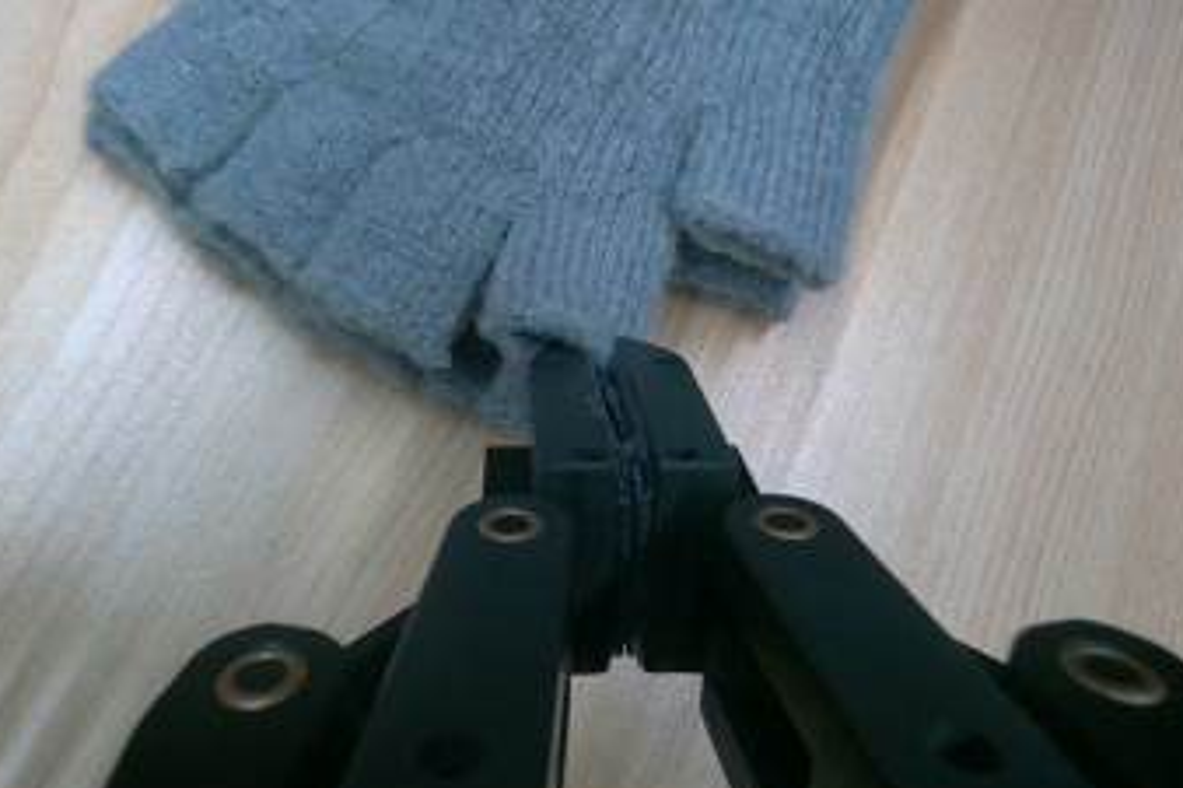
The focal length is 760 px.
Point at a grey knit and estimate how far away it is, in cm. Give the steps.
Location: (460, 166)
Edge pixels: (176, 211), (852, 211)
Apparent span = 852 - 176 = 676 px
Physical span ≈ 11.0 cm
Depth = focal length × physical span / apparent span = 760 × 11.0 / 676 = 12.4 cm
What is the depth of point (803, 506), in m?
0.080
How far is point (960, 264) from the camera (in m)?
0.145
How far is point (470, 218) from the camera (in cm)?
12.2
